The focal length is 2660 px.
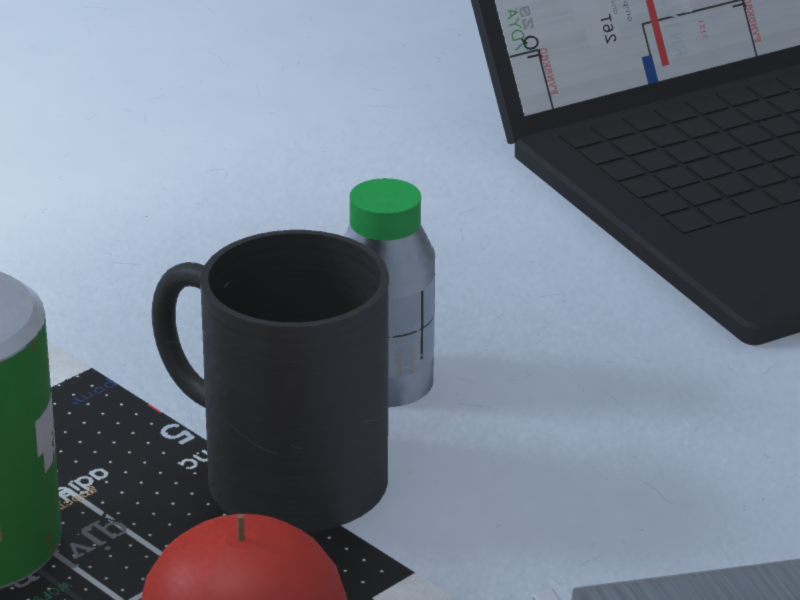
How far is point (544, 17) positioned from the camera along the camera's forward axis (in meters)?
1.335

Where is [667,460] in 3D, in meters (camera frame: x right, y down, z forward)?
(0.112, 0.067, 1.108)

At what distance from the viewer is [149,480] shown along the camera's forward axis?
1092 millimetres

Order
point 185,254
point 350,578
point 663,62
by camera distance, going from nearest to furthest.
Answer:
point 350,578
point 185,254
point 663,62

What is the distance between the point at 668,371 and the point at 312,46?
0.361 m

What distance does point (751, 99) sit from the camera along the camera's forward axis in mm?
1360

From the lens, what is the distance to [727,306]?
3.904ft

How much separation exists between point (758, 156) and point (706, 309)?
136 mm

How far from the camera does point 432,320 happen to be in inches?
44.69

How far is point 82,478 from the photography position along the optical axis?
3.586 feet

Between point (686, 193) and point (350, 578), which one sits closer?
point (350, 578)

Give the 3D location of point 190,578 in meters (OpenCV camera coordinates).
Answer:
(-0.074, 0.098, 0.932)

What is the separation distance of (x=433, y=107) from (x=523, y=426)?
0.295 metres

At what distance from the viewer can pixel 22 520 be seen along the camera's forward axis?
3.332ft

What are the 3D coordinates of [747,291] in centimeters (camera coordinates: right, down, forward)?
(15.7, -0.4, 120.1)

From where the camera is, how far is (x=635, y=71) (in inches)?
53.34

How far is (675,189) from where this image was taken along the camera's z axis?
1281 millimetres

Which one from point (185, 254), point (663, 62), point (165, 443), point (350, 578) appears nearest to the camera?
point (350, 578)

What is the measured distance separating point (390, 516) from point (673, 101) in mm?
372

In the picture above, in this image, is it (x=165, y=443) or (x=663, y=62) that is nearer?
(x=165, y=443)

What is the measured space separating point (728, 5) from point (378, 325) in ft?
1.384

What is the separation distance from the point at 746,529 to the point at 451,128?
0.361 m
